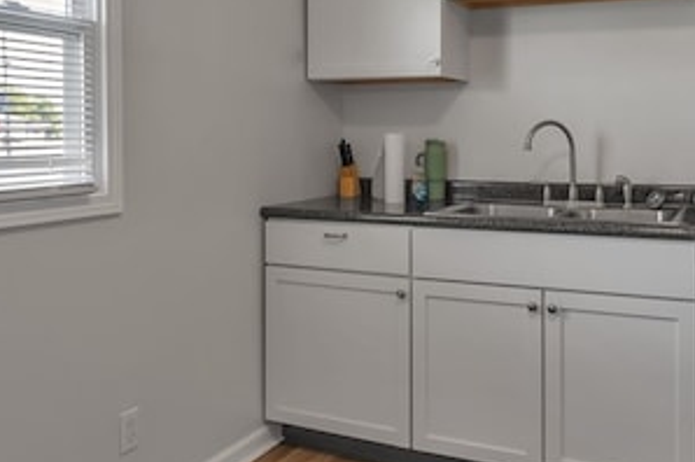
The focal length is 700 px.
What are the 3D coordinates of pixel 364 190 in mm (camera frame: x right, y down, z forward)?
(94, -196, 3218)

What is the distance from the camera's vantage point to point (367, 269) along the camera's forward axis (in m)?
2.54

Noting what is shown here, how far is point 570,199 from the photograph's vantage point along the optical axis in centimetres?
272

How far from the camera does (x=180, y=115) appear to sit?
2315 mm

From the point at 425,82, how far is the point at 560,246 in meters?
1.15

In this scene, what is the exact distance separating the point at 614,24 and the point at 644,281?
1.12 m

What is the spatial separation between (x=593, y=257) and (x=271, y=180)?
128 centimetres

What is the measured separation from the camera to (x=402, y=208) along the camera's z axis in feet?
8.90

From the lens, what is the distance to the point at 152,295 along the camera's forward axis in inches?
90.0

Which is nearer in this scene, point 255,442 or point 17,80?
point 17,80

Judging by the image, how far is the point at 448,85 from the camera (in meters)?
2.98

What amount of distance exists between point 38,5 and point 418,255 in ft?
4.50

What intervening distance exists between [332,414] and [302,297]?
44 centimetres

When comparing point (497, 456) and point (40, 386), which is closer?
point (40, 386)

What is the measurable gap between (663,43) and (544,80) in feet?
1.61

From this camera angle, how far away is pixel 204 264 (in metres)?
2.47

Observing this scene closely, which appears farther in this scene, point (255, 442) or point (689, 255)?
point (255, 442)

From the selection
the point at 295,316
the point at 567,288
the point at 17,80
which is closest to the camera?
the point at 17,80

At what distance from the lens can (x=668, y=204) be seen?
2.55m

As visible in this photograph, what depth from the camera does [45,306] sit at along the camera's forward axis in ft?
6.45

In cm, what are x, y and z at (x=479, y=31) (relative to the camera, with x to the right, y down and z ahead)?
(57, -86, 288)

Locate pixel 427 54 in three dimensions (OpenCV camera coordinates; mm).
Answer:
(323, -697, 2669)

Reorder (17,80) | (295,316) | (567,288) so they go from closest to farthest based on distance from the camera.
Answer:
(17,80), (567,288), (295,316)
